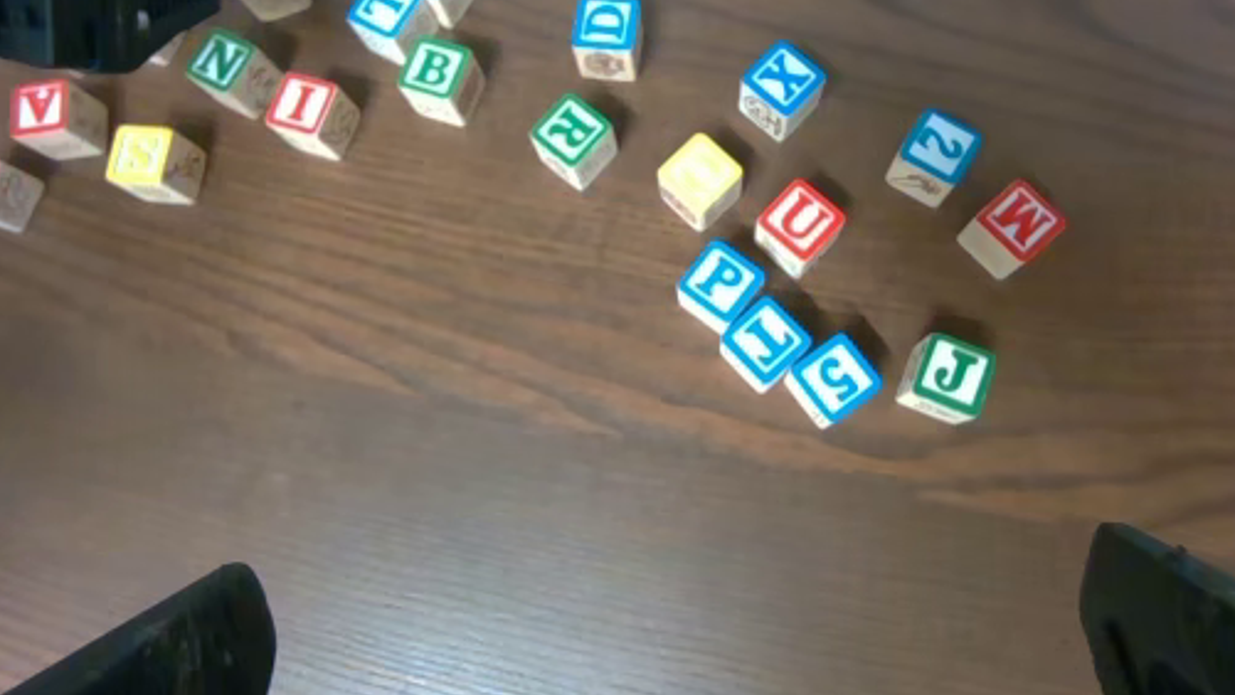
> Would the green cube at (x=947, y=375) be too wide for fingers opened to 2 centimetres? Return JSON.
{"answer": true}
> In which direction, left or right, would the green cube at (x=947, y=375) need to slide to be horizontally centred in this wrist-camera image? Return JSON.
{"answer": "left"}
